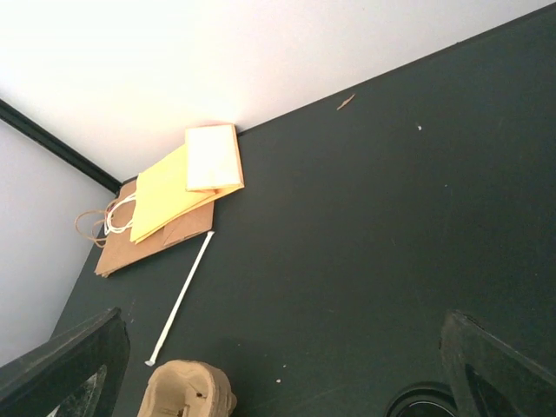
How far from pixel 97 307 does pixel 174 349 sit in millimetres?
285

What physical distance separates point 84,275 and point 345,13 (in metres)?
0.775

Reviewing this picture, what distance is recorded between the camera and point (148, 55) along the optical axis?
638 millimetres

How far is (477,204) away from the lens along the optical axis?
1.240 ft

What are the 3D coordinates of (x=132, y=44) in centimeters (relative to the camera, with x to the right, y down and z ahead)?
(-26.4, -30.6, 62.5)

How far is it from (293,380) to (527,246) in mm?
283

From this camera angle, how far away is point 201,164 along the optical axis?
67.0 cm

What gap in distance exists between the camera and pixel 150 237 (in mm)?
685

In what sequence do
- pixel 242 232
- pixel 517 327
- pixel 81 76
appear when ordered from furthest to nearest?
pixel 81 76 > pixel 242 232 > pixel 517 327

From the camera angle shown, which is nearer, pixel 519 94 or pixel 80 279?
pixel 519 94

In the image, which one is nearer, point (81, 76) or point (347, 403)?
point (347, 403)

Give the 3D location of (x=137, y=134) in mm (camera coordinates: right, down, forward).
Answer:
(-334, -184, 826)

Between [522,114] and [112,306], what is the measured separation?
736 millimetres

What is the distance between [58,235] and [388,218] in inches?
32.22

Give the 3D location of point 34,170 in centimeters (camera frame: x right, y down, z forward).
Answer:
(-60.2, -9.8, 84.3)

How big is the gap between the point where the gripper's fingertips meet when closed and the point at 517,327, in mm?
304

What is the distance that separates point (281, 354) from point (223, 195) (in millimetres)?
324

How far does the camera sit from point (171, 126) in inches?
30.96

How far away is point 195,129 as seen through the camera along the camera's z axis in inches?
29.50

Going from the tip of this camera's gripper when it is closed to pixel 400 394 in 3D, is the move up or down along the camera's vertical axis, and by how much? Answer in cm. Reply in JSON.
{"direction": "down", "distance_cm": 14.1}

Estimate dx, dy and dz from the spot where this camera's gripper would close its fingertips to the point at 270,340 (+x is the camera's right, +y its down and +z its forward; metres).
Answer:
(-0.008, 0.132, 0.335)

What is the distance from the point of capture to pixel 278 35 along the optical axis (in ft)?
1.892

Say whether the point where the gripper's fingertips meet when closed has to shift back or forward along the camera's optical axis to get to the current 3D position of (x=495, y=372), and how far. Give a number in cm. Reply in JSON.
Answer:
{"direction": "back", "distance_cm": 2.4}

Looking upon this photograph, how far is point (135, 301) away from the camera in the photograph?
2.063 feet

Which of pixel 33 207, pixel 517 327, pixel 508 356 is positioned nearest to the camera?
pixel 508 356

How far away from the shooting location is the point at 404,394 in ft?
1.023

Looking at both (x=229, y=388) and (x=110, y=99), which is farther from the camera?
(x=110, y=99)
